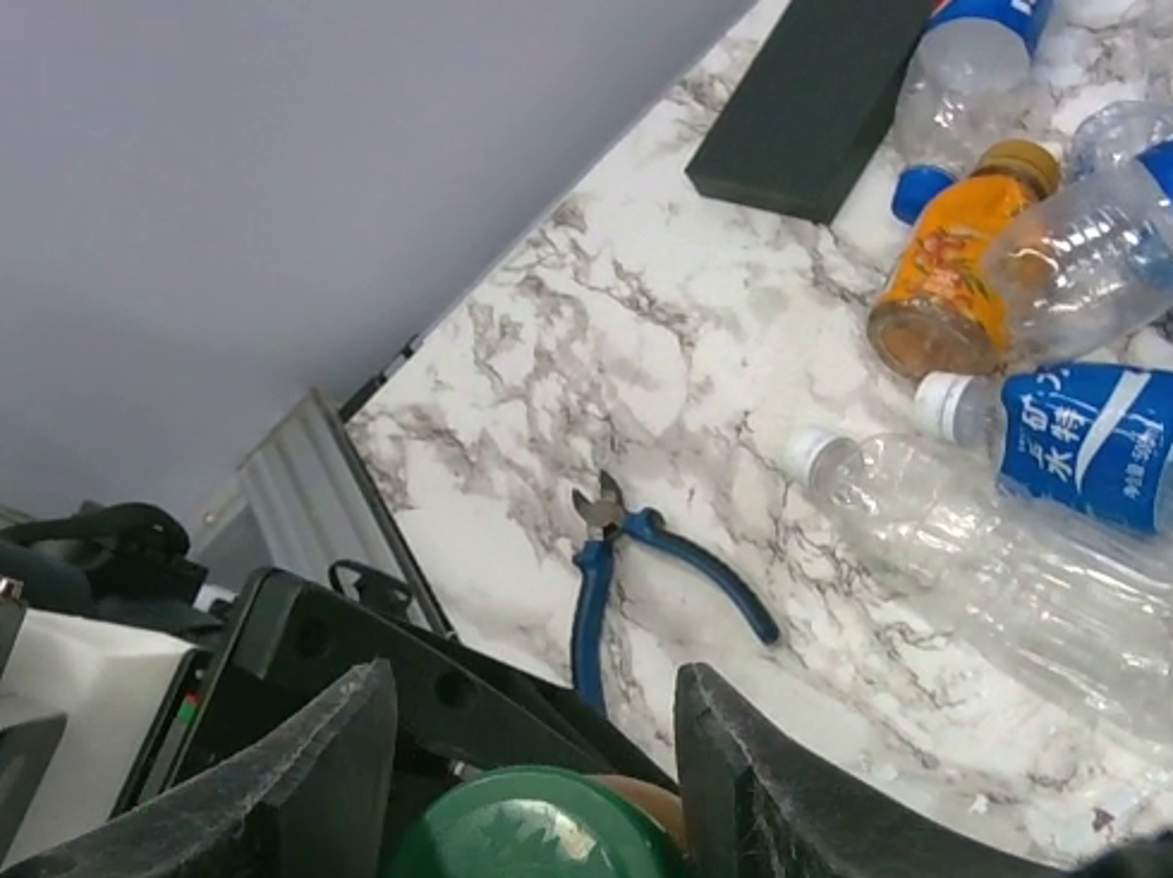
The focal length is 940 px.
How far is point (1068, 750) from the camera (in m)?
0.388
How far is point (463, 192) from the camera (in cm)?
68.3
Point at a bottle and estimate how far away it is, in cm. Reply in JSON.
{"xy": [934, 321], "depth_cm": 42.0}
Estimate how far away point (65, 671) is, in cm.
17.0
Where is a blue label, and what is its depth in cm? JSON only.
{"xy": [1095, 429], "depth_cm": 36.6}
